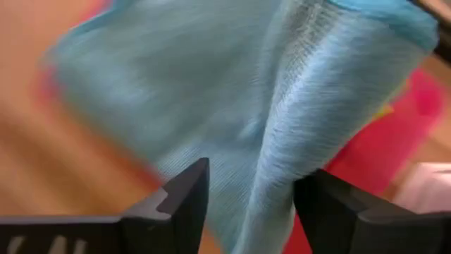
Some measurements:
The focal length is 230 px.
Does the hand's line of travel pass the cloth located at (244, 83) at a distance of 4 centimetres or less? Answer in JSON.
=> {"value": true}
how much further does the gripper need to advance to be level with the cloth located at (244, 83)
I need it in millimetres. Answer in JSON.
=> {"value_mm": 116}
